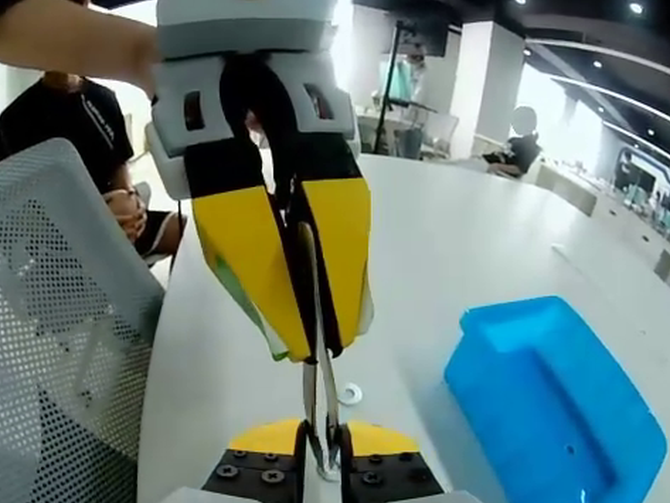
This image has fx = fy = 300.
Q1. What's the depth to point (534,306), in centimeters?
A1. 18.7 cm

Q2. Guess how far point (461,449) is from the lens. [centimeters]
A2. 13.5 cm

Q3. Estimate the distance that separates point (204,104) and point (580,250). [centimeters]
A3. 66.3 cm

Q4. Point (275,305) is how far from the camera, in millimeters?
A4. 73 mm

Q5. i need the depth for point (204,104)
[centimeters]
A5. 8.9 cm

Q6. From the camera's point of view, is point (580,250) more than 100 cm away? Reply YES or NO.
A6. NO

